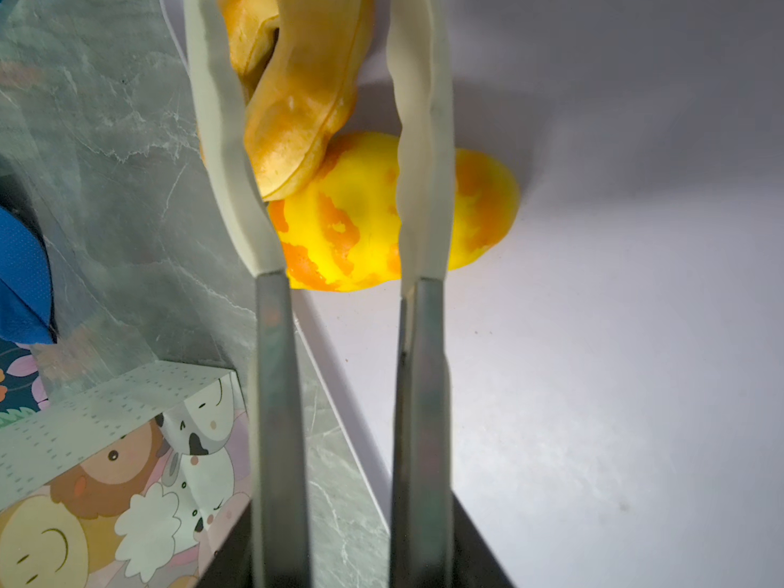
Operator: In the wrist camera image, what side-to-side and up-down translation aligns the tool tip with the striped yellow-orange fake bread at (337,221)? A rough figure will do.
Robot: left: 4 mm and up: 47 mm
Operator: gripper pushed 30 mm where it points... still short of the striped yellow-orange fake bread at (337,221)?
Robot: yes
